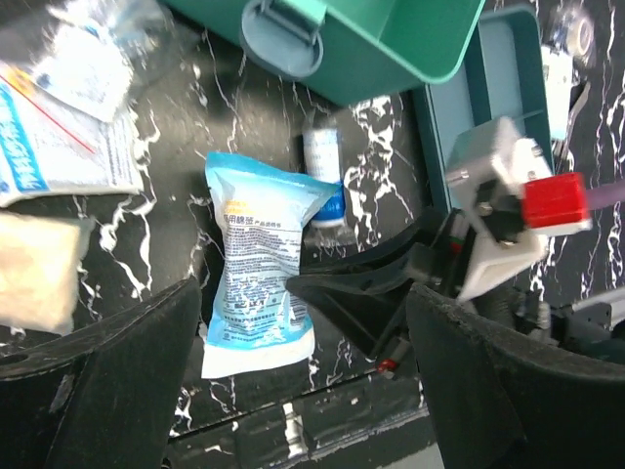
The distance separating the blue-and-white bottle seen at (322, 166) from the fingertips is 0.190 metres.
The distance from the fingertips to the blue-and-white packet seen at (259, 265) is 0.120 metres.
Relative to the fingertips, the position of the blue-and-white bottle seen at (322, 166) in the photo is higher.
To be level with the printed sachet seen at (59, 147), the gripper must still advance 0.126 metres.
